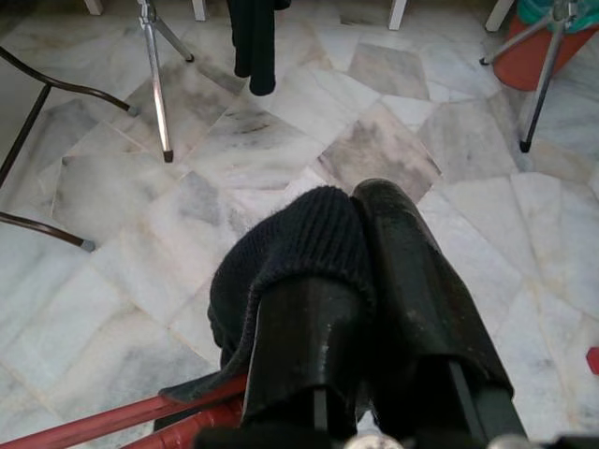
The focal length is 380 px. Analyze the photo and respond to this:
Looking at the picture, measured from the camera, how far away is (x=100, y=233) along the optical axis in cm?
92.0

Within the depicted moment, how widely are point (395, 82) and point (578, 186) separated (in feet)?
2.047

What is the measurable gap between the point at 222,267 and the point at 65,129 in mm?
1205

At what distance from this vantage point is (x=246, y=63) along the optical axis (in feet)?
2.997

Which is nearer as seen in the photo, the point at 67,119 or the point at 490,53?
the point at 67,119

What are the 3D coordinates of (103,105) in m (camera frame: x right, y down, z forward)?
(-0.593, -0.344, 1.123)

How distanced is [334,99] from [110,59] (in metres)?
0.749

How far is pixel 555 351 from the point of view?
0.840 metres

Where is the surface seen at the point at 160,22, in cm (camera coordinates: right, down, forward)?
(-36.7, -51.7, 98.0)

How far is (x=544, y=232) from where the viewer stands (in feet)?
3.194

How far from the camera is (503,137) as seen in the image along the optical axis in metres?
1.134

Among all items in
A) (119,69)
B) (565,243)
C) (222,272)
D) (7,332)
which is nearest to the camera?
(222,272)

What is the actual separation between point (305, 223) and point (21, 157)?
123.0cm

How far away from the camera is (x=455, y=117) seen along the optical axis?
3.842ft

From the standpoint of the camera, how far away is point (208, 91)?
1.171 m

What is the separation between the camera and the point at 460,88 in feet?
4.080

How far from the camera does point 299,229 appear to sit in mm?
67

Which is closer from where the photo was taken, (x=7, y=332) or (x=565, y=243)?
(x=7, y=332)

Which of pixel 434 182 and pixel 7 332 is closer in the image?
pixel 7 332

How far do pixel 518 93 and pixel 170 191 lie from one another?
3.793 feet

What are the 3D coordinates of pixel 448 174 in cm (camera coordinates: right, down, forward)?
(42.0, -12.6, 105.3)

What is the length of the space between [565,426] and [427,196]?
0.585 metres

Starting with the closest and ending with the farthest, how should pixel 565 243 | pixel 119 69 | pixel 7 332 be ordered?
pixel 7 332 → pixel 565 243 → pixel 119 69
